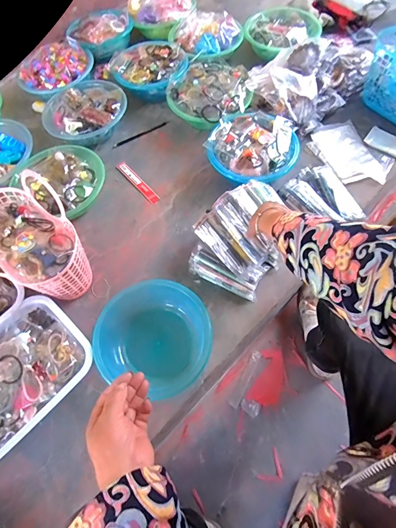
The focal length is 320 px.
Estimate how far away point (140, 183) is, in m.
0.87
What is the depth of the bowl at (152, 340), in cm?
64.4
